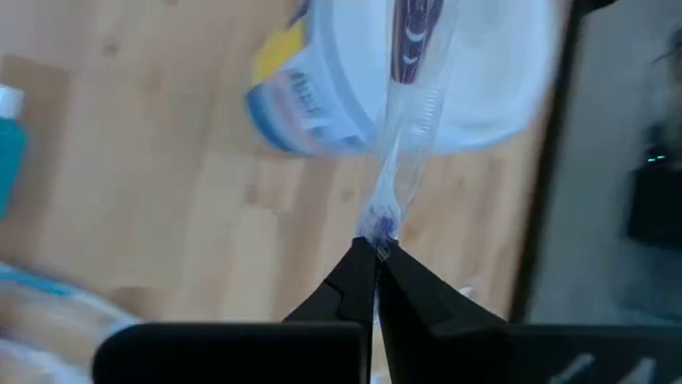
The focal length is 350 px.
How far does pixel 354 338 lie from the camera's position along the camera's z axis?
0.114 feet

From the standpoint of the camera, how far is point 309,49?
6.84 inches

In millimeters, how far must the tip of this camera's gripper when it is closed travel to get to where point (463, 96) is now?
77

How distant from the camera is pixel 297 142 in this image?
24.8 cm

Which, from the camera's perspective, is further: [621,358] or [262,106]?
[262,106]

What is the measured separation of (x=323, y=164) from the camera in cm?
34.3

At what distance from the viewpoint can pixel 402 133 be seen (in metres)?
0.104

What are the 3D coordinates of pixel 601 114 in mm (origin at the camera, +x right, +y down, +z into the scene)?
(1658, -500, 2184)

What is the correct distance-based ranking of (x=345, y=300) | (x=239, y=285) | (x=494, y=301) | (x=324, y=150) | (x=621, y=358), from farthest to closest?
(x=494, y=301)
(x=239, y=285)
(x=324, y=150)
(x=345, y=300)
(x=621, y=358)

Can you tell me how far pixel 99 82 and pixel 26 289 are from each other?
15.5 centimetres

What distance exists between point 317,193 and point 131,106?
0.562ft

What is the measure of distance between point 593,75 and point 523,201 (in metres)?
2.192

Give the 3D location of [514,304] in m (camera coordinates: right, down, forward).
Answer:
(0.250, 0.160, 0.497)

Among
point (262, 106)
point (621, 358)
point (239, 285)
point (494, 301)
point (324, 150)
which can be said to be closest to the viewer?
point (621, 358)

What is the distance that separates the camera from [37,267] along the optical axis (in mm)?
243

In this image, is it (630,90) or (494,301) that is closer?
(494,301)

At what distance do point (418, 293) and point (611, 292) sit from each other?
3.047 m

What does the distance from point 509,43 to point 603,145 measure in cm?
264.6

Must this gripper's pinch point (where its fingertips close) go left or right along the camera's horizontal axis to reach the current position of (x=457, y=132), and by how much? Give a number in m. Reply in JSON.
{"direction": "right", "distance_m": 0.038}

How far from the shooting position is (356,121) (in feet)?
0.553

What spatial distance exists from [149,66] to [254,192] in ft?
0.421

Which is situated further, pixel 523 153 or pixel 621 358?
pixel 523 153

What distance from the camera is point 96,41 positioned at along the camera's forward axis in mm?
249

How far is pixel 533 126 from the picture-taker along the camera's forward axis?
49.4 centimetres

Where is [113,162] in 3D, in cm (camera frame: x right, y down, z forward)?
(-17.2, -2.3, 25.9)

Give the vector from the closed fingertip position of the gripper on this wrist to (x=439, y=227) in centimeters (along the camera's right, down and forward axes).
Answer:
(11.0, 2.3, 31.3)

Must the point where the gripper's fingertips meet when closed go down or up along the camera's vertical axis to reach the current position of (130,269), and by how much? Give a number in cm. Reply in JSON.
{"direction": "down", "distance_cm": 4.1}
